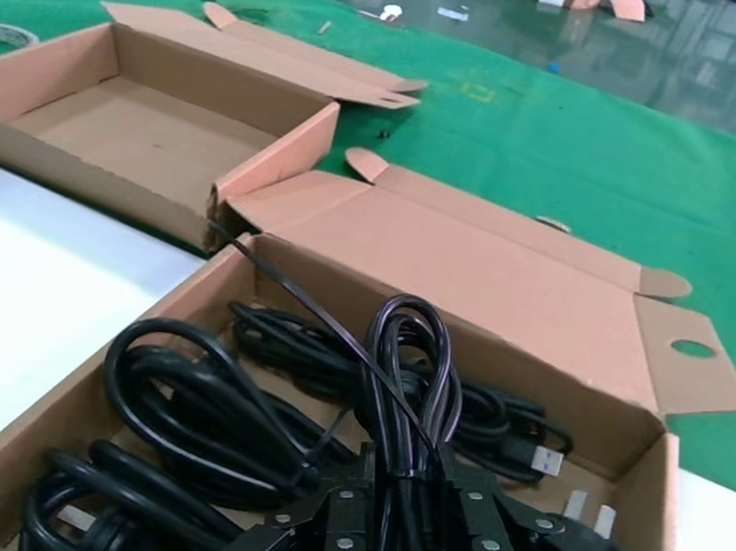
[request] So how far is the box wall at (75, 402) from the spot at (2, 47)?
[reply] 48.1cm
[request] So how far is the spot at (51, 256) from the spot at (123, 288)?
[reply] 5.5cm
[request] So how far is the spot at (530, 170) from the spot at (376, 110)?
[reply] 17.7cm
